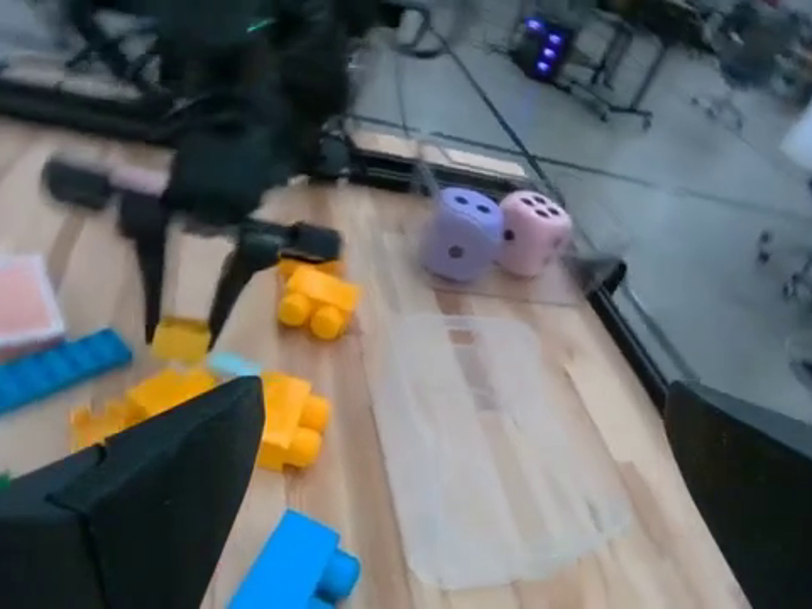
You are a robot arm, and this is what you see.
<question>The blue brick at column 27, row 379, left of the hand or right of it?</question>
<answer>left</answer>
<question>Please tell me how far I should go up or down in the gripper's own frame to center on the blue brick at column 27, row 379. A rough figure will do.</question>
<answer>12 centimetres down</answer>
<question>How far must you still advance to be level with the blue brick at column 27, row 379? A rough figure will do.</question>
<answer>24 centimetres</answer>
